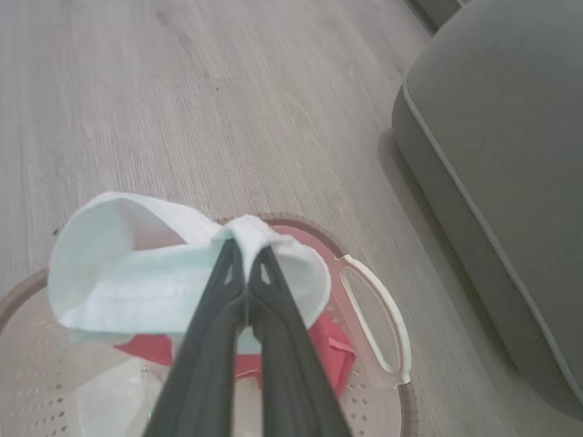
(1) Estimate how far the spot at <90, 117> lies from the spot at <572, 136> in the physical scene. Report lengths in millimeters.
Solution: 605 millimeters
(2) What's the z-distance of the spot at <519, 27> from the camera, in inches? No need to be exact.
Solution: Its depth is about 15 inches.
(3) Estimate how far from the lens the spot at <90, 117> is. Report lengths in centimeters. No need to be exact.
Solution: About 42 centimeters.
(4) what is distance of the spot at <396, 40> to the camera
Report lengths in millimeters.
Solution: 861 millimeters.
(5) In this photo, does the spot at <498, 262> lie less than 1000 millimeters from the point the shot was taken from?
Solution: yes
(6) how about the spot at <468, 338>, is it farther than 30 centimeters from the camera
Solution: yes
